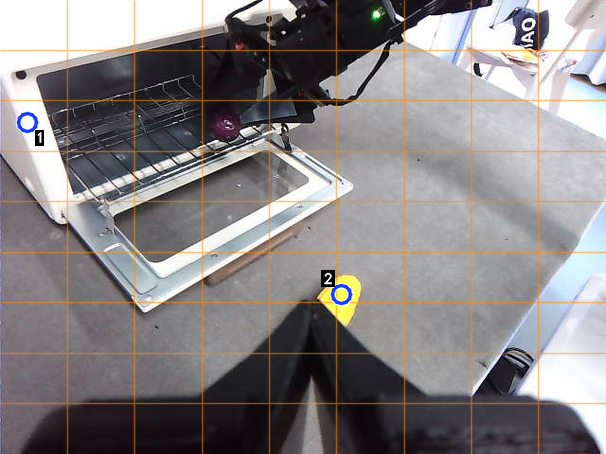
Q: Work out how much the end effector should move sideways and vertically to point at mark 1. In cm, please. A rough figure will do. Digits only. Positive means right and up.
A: [-24, 3]
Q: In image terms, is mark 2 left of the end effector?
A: no
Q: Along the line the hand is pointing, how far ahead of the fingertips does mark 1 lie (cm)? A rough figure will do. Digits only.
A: 27
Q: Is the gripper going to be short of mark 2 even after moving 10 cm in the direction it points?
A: yes
